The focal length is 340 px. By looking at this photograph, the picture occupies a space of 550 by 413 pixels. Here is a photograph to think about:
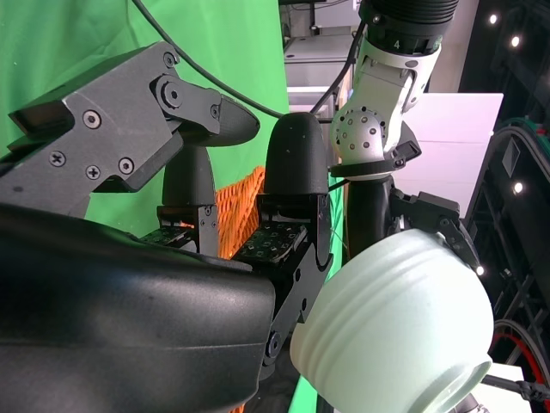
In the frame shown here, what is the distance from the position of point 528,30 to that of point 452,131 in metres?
3.366

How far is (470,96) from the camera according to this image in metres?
2.240

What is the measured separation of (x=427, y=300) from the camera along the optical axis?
0.826 feet

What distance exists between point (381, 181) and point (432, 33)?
0.126 metres

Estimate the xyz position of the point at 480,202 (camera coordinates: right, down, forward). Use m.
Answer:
(3.341, -0.049, 5.486)

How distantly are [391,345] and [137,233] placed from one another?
0.239 meters

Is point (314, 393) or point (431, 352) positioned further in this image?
point (314, 393)

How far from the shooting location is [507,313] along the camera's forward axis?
453.1cm

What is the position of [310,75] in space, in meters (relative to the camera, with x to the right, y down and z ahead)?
(0.236, -0.975, 2.494)

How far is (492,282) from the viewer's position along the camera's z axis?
502.0 centimetres

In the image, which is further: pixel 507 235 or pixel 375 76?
pixel 507 235

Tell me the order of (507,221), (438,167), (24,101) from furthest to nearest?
(507,221)
(438,167)
(24,101)

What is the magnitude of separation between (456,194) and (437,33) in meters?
2.849

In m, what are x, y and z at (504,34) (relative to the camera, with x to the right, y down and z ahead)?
(3.388, -2.572, 4.974)

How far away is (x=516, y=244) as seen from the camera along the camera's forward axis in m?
4.640

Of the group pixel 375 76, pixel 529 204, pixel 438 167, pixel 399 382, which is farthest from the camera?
pixel 529 204

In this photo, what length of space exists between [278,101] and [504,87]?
20.022 ft

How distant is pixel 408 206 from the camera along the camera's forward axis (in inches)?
11.79

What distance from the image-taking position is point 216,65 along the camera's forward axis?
18.28 inches

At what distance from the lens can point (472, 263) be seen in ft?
0.943

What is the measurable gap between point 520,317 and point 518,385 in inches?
177.39

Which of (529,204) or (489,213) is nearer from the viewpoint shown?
(529,204)

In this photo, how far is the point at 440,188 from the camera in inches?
108.78
